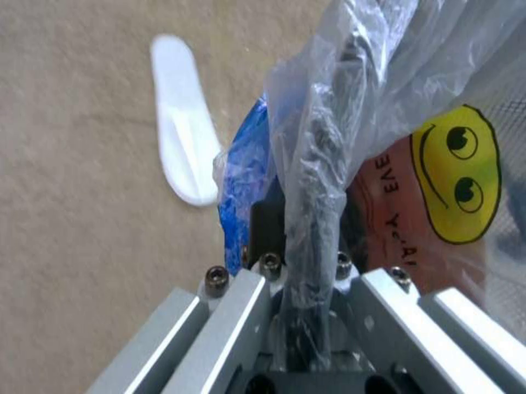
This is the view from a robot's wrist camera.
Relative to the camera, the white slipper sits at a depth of 48.0 centimetres.
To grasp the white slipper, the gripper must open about 9.7 centimetres.
